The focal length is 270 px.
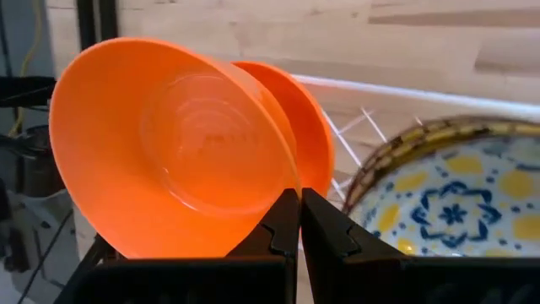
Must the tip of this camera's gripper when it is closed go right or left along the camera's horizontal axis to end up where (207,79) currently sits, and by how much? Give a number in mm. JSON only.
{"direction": "left", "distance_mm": 45}

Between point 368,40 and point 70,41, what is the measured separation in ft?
1.698

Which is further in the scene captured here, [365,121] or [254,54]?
[254,54]

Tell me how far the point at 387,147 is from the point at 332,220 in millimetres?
85

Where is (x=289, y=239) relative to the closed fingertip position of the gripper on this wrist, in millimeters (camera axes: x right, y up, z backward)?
(-7, -2, 45)

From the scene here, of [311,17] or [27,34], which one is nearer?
[311,17]

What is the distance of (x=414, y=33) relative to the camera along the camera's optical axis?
0.289 m

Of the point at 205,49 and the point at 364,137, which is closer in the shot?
the point at 364,137

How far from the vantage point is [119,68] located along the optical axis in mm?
120

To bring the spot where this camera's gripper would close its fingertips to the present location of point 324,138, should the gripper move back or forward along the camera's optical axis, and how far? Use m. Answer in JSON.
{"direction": "forward", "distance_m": 0.059}

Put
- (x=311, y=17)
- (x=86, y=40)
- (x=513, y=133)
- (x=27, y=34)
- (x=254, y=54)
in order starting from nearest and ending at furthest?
(x=513, y=133), (x=311, y=17), (x=254, y=54), (x=86, y=40), (x=27, y=34)

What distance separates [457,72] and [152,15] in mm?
424

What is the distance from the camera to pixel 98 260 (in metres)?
0.494

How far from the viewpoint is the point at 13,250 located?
2285 millimetres

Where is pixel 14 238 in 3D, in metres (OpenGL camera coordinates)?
(-2.167, -0.721, -2.251)

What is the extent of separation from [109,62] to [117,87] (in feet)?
0.059

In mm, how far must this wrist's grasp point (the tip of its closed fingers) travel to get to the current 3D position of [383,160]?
55

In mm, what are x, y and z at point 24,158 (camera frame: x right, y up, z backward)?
(-345, -9, -371)

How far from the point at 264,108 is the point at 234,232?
0.086 m

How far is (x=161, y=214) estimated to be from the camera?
16.1 centimetres

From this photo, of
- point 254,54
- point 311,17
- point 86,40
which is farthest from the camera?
point 86,40

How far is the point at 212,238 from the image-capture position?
15.6 centimetres

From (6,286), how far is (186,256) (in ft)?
10.767

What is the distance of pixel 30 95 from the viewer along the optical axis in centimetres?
71.4

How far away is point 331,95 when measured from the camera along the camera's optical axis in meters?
0.339

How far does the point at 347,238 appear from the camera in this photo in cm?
6.5

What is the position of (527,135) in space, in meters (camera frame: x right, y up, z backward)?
(0.110, 0.007, -0.119)
